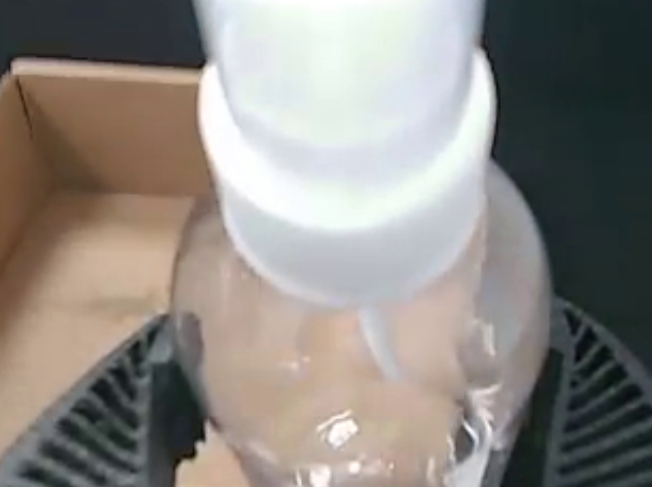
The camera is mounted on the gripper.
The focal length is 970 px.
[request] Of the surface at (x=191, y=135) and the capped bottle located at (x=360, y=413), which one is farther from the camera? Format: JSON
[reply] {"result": "surface at (x=191, y=135)"}
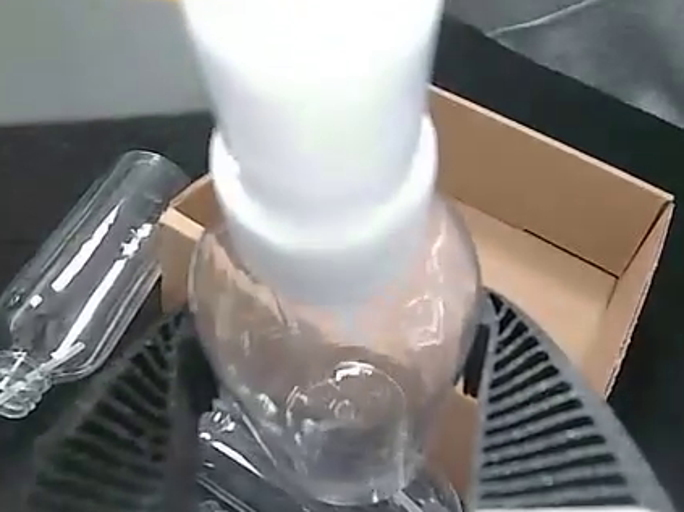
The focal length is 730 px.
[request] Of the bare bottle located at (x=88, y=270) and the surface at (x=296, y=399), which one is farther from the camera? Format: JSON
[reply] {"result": "bare bottle located at (x=88, y=270)"}
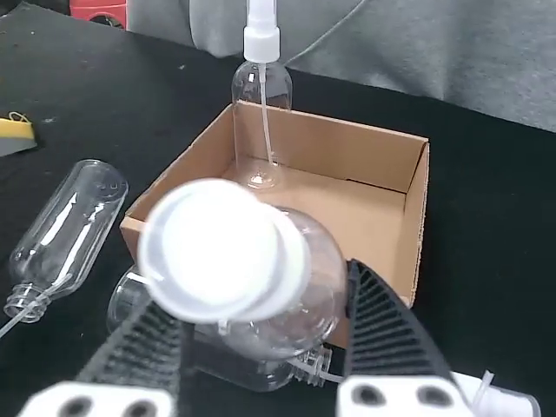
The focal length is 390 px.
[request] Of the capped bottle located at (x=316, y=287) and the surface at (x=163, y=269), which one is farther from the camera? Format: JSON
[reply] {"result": "capped bottle located at (x=316, y=287)"}
